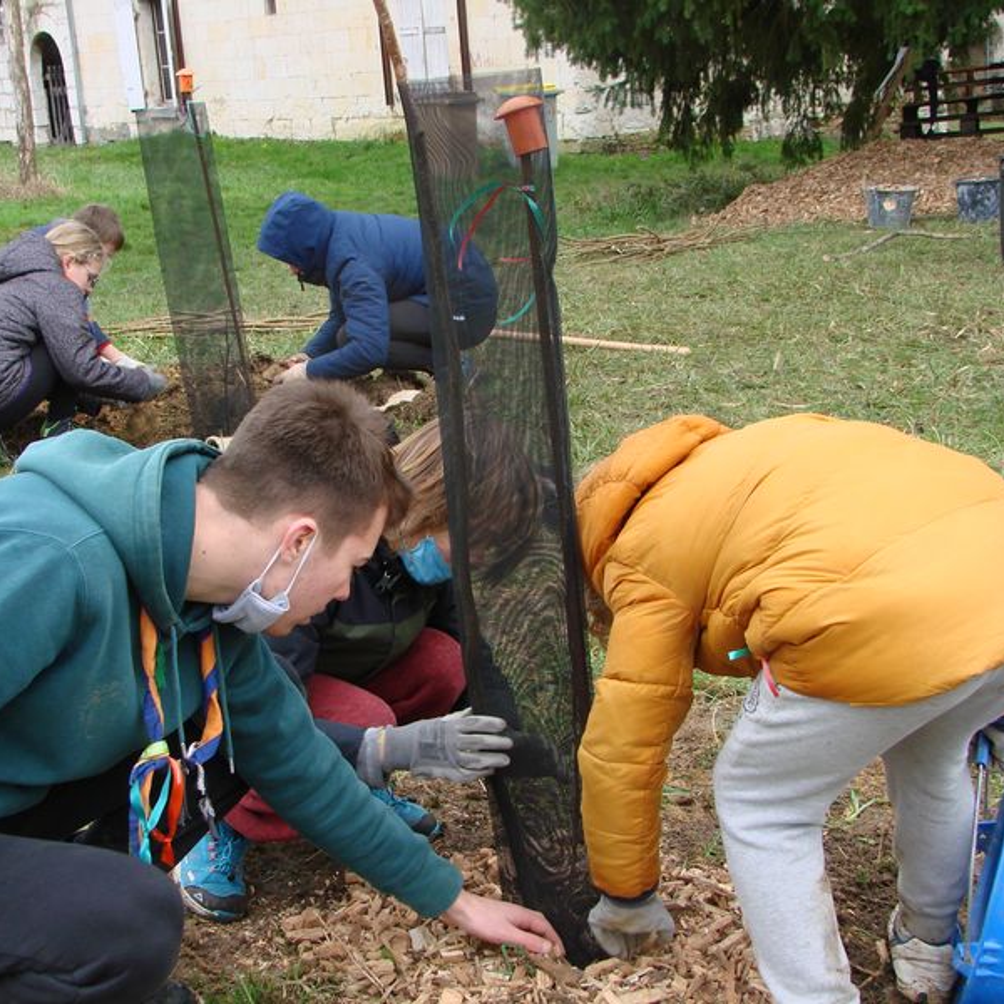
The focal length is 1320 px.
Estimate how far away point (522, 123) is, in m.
1.963
